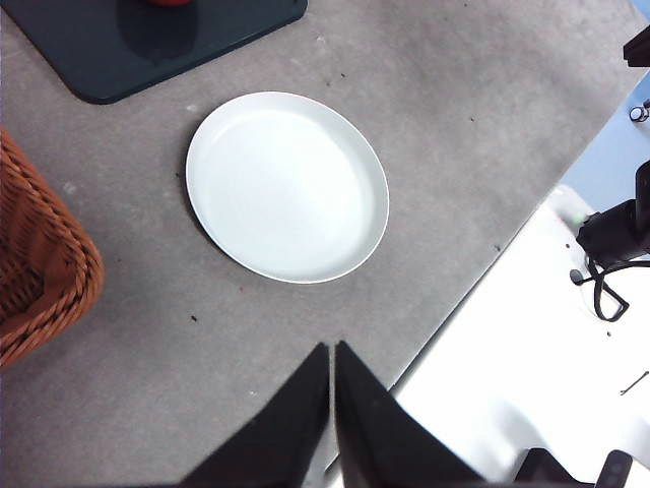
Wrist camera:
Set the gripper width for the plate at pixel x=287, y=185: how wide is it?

19.0 centimetres

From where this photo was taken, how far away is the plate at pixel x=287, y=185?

42.4 centimetres

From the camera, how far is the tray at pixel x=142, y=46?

41.3 centimetres

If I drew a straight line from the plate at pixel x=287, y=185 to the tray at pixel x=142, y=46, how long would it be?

17.7 centimetres

